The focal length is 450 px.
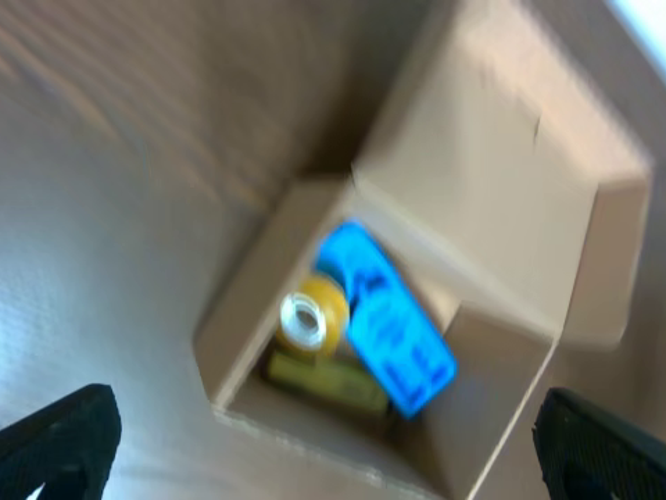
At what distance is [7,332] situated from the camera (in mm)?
264

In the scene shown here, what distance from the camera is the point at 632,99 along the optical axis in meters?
0.448

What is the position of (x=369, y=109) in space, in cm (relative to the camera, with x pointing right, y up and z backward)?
(2.7, 10.5, -33.7)

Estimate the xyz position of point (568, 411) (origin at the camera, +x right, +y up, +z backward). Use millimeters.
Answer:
(45, -31, -86)

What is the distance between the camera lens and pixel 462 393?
34.5cm

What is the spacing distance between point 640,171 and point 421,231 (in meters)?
0.189

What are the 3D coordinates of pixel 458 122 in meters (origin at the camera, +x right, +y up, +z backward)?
(0.075, 0.076, -0.272)

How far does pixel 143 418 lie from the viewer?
303 millimetres

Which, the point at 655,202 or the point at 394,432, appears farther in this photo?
the point at 655,202

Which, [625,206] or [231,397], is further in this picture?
[625,206]

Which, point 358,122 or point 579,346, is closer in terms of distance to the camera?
point 358,122

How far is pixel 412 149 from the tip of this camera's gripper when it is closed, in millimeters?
189

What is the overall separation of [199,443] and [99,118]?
0.755 ft

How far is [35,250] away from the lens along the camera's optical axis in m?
0.264

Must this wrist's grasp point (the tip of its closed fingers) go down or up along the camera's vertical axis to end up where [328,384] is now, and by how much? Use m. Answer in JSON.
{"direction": "down", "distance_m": 0.066}

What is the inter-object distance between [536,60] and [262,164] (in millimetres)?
187

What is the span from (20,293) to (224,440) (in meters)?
0.170

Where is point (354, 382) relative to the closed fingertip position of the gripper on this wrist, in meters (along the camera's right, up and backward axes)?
(0.019, -0.068, -0.251)

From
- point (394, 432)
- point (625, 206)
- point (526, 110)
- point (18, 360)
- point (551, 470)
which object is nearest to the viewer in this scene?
point (551, 470)

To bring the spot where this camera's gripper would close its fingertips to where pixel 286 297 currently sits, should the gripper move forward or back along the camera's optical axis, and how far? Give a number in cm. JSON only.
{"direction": "forward", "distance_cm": 12.9}

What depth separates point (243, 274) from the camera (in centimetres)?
30.4

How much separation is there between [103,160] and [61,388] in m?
0.146

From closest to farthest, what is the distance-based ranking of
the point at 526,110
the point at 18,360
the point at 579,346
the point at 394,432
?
the point at 18,360, the point at 526,110, the point at 394,432, the point at 579,346

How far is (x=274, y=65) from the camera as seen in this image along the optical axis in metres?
0.305

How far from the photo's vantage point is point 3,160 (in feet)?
0.824

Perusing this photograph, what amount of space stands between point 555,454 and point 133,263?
0.865 feet

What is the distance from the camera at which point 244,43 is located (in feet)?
0.969
